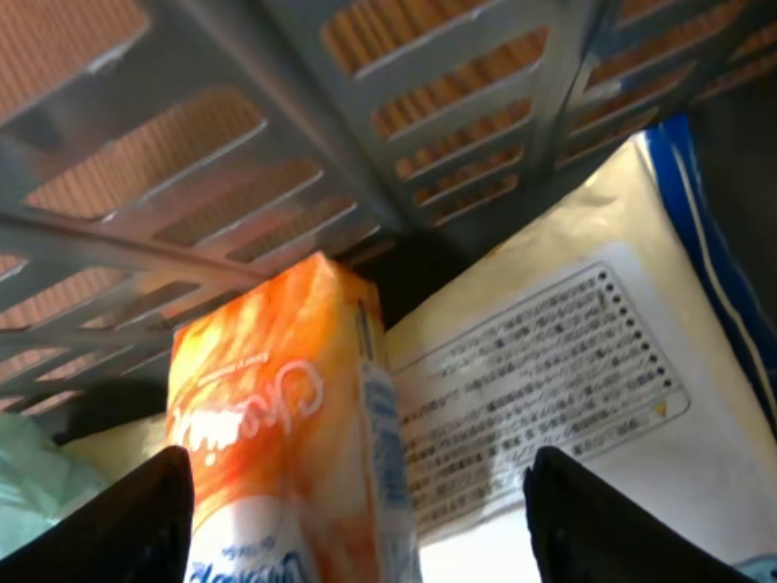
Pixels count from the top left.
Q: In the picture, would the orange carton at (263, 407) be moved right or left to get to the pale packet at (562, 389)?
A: right
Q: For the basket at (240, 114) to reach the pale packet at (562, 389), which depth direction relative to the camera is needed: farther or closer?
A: farther
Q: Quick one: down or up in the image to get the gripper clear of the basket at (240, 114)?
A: down
